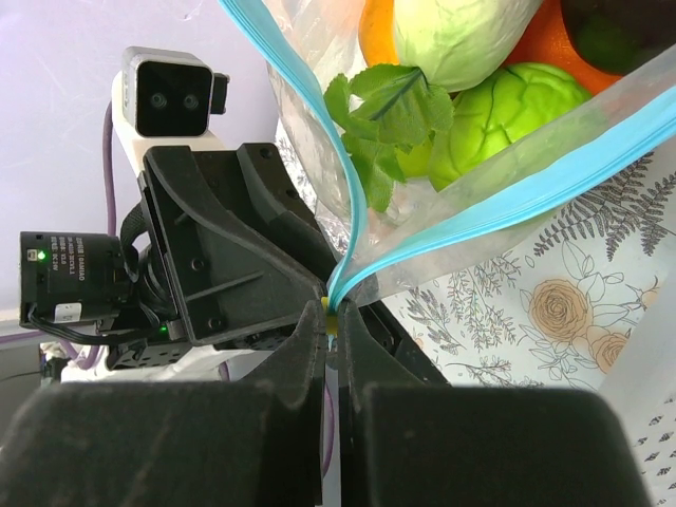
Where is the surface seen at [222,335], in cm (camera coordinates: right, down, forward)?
(-5.3, 3.5, 18.8)

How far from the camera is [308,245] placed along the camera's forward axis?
0.610ft

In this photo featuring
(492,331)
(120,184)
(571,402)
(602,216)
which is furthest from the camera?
(120,184)

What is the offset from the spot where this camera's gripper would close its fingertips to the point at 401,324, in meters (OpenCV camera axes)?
(0.062, 0.044, 0.248)

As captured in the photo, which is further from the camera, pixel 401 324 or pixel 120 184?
pixel 120 184

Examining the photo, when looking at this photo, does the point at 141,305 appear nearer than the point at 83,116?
Yes

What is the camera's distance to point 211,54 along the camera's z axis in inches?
21.38

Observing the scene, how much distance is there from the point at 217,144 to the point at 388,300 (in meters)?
0.23

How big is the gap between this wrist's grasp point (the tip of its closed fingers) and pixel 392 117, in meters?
0.08

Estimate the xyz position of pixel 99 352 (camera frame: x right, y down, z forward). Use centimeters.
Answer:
(-20.4, 8.0, 35.2)

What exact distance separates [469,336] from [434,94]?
0.21 metres

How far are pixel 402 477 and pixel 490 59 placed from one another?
0.18m

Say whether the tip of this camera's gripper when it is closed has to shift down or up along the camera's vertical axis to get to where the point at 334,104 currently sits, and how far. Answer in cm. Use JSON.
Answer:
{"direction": "up", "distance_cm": 7.7}

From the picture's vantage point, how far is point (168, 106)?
0.741 ft

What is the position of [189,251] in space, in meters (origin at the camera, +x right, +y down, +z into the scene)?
(-0.071, -0.003, 0.198)

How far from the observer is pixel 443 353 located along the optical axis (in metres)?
0.35

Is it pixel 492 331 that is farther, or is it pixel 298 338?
pixel 492 331

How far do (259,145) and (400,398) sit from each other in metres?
0.22

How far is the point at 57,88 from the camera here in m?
0.49

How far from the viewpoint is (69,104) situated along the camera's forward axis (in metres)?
0.50

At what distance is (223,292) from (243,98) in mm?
478

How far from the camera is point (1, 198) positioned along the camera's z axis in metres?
0.54

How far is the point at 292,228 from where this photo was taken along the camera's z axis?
0.640 ft

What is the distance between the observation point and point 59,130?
51.7cm

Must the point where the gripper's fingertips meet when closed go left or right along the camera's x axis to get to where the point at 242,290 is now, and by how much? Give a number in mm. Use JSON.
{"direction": "left", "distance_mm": 42}

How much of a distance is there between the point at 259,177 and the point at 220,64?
42.5 cm

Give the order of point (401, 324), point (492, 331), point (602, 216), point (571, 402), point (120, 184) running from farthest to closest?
point (120, 184) → point (401, 324) → point (492, 331) → point (602, 216) → point (571, 402)
